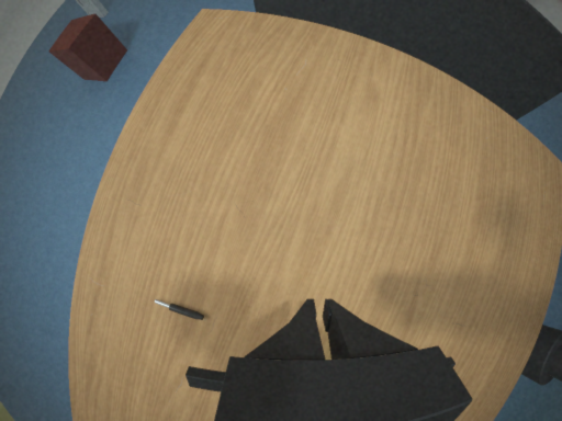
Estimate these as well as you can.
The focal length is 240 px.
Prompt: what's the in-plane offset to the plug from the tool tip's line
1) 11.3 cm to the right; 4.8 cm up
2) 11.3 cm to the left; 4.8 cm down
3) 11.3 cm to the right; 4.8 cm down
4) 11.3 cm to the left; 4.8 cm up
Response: 2) 11.3 cm to the left; 4.8 cm down

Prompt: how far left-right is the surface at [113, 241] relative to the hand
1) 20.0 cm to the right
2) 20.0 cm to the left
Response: 2) 20.0 cm to the left

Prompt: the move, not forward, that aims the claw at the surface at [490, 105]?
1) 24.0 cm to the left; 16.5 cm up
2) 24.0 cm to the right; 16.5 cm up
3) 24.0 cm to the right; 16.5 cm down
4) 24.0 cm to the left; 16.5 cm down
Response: 2) 24.0 cm to the right; 16.5 cm up

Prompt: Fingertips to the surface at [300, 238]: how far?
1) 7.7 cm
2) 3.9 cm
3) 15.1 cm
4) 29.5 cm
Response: 1) 7.7 cm

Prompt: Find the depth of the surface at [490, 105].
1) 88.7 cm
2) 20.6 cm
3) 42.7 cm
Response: 2) 20.6 cm

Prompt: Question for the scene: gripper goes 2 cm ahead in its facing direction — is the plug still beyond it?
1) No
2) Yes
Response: 2) Yes

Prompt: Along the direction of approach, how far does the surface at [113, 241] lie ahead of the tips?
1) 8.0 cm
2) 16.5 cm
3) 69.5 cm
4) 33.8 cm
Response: 1) 8.0 cm

